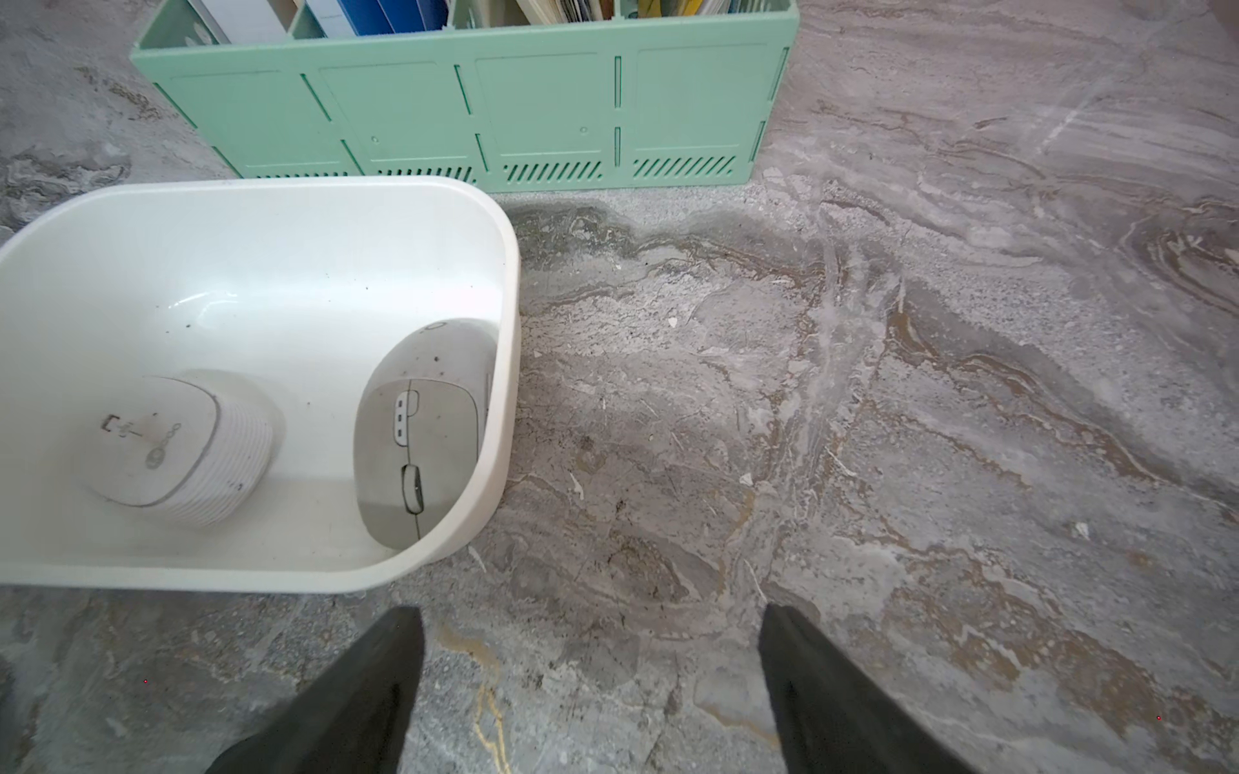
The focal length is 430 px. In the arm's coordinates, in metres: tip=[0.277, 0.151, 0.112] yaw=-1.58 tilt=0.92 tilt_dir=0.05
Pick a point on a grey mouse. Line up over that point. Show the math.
Grey mouse: at (423, 435)
Going straight down, the gripper lands at: (626, 621)
Gap right in the image ≈ -0.083 m
Gap up in the image ≈ 0.065 m
Image right, in the arm's axes = (cos(yaw), sin(yaw)) = (cos(-1.58), sin(-1.58)) = (-0.009, -1.000)
Image up, in the arm's axes = (-sin(yaw), cos(yaw)) = (1.000, -0.009)
Move = gap right · image right + gap up · image up = -0.083 · (-0.009, -1.000) + 0.065 · (1.000, -0.009) = (0.066, 0.082) m
Goal = tip + move = (0.277, 0.151) + (0.066, 0.082) = (0.343, 0.233) m
Length of the move = √(0.066² + 0.082²) = 0.105 m
Lined up already (within 0.02 m)? 0.105 ≥ 0.02, so no
